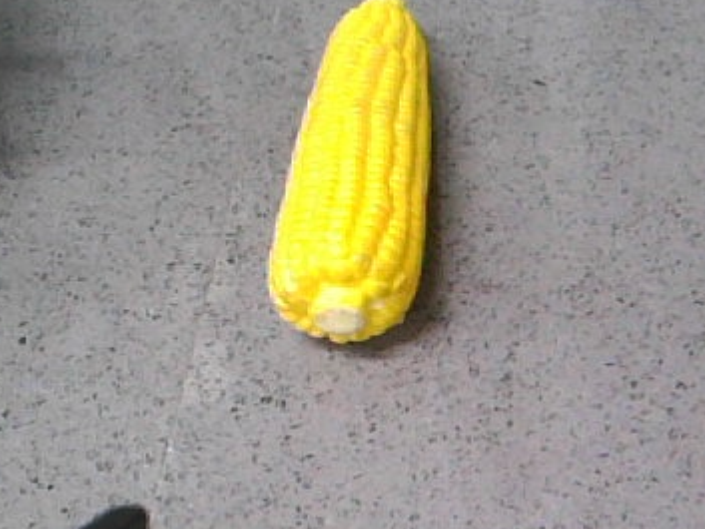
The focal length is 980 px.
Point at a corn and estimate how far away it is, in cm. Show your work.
Pixel: (358, 174)
Opposite edges: (291, 153), (433, 178)
Size in the image = √((433 − 291)² + (178 − 153)²) = 144 px
Real size ≈ 5.1 cm
Distance from the camera = focal length × real size ÷ size in the image = 980 × 5.1 ÷ 144 = 34.7 cm
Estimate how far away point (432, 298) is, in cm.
35.2
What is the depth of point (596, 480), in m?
0.302
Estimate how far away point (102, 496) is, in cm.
30.8
